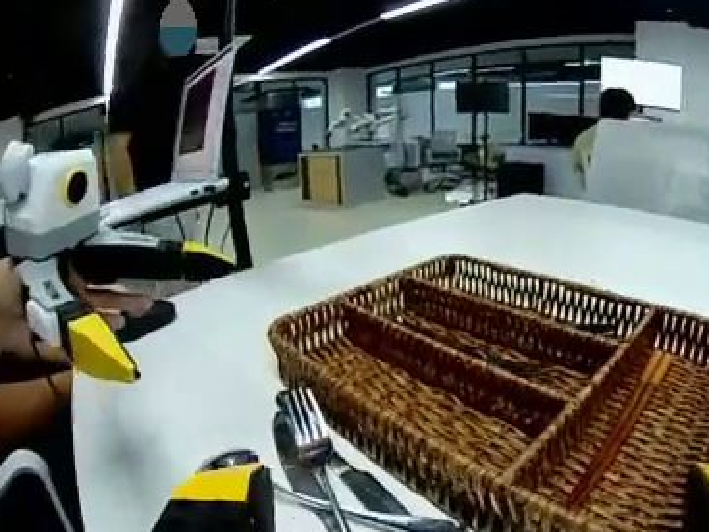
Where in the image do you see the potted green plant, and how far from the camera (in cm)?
Not in view.

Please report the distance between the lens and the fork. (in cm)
21 cm.

